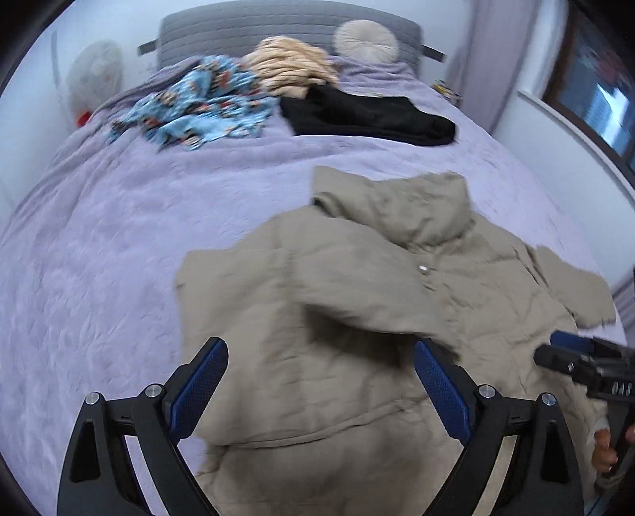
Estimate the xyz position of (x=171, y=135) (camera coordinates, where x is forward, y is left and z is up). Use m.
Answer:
(0.379, 0.301, 0.277)

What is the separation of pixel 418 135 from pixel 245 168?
1.498 ft

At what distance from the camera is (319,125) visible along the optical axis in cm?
45.6

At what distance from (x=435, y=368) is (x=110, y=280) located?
0.339 metres

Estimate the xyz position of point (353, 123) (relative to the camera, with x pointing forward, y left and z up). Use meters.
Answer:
(0.484, -0.078, 0.337)

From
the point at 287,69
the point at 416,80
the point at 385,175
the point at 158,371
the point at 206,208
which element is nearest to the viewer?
the point at 158,371

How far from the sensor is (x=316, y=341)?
0.191 m

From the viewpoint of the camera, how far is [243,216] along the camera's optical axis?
31.2 centimetres

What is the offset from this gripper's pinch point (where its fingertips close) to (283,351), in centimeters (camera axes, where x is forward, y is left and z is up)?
(5.0, 2.7, -2.7)

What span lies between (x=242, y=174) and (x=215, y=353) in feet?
1.106

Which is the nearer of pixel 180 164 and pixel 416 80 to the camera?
pixel 180 164

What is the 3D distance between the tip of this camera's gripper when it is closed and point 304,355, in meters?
0.063

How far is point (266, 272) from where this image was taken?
0.210 meters

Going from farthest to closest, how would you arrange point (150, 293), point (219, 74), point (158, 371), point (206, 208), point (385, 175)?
point (219, 74), point (385, 175), point (206, 208), point (150, 293), point (158, 371)

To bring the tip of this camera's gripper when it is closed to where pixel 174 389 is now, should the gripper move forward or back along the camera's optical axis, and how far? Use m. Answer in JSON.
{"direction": "back", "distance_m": 0.062}

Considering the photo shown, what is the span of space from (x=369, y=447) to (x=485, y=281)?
0.825ft

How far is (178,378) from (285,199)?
0.301 m

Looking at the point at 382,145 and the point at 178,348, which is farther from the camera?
the point at 382,145

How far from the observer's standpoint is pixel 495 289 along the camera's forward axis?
0.266m

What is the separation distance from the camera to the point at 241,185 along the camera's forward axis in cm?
34.6

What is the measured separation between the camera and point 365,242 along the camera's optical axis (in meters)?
0.212

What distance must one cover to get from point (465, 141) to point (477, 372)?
28.67 inches

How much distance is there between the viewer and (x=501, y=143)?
1129mm

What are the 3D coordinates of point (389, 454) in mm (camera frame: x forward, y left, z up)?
(148, -56, -144)

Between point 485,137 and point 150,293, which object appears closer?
point 150,293

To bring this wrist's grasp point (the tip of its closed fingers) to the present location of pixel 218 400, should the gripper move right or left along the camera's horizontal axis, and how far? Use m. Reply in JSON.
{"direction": "left", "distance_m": 0.072}

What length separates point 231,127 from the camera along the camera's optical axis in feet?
1.398
